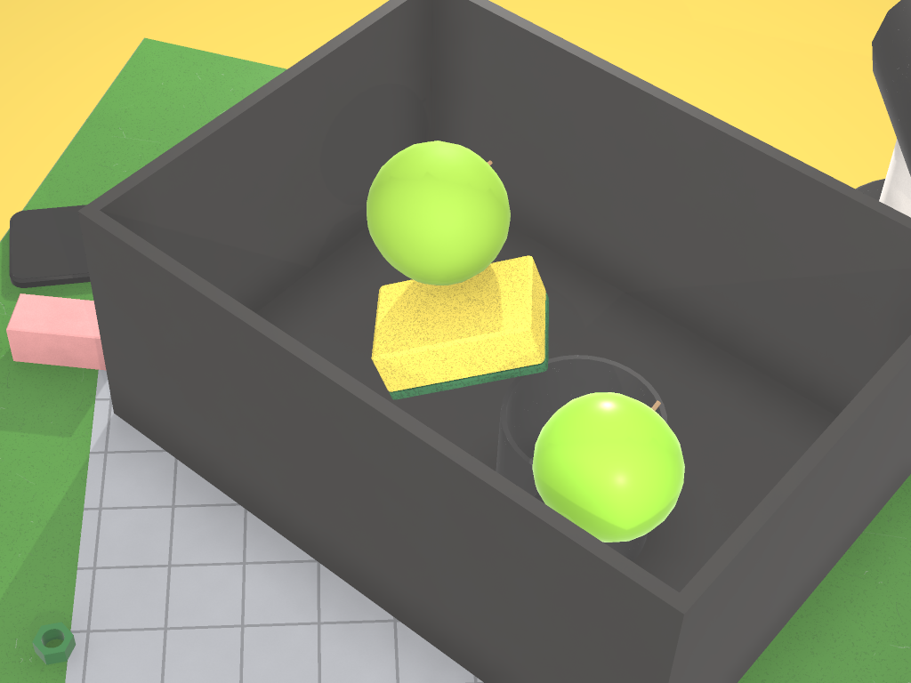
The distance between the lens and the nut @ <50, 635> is 94.2 cm.
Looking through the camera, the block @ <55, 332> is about 106.0 cm away.
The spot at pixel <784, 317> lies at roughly 105.1 cm from the camera.
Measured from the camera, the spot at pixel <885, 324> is 99.8 cm away.
